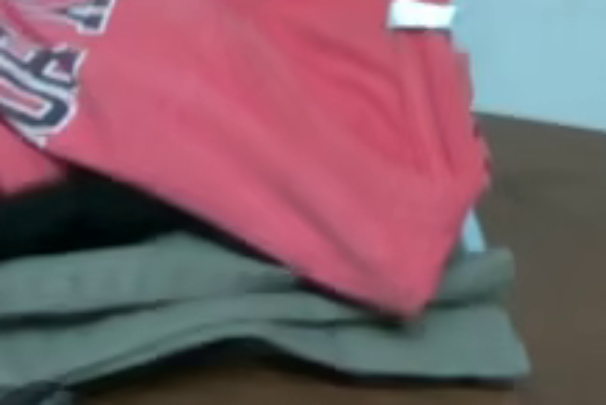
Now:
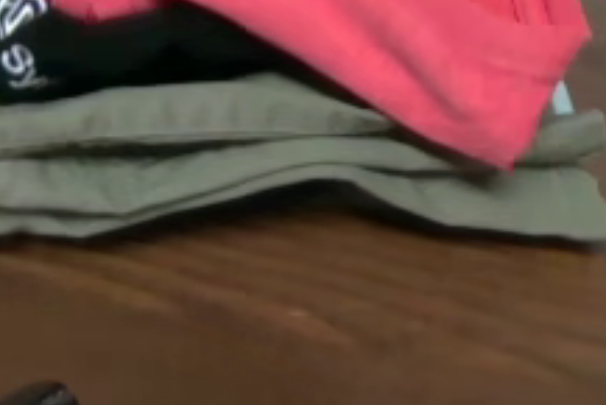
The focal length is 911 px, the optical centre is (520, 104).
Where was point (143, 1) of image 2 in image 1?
[52, 172]
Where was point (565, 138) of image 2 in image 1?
[473, 279]
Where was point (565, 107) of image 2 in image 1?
[476, 243]
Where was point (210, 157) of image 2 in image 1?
[119, 322]
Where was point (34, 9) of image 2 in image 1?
out of view
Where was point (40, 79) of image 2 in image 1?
out of view
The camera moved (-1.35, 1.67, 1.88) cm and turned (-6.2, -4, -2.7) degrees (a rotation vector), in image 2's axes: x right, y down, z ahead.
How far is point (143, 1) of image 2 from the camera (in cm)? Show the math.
Same point in image 1: (52, 172)
Lens distortion: small
Without the rotation = (52, 172) rotated by (6.2, 4, 2.7) degrees = (130, 53)
Shift in y = 53 - 1 = 52 px
Pixels from centre = 53 - 104 = -51 px
Depth = (focal length * move down - pixels from centre * move ahead) / shift = (911 * 1.67 - (-51) * 1.88) / 52 = (1521.37 - (-95.88)) / 52 = 1617.25 / 52 = 31.1 cm
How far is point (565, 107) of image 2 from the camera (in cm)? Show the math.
Same point in image 1: (476, 243)
Lens distortion: small
Without the rotation = (476, 243) rotated by (6.2, 4, 2.7) degrees = (536, 143)
Shift in y = 143 - 107 = 36 px
Pixels from centre = 143 - 104 = 39 px
Depth = (focal length * move down - pixels from centre * move ahead) / shift = (911 * 1.67 - 39 * 1.88) / 36 = (1521.37 - 73.32) / 36 = 1448.05 / 36 = 40.2 cm
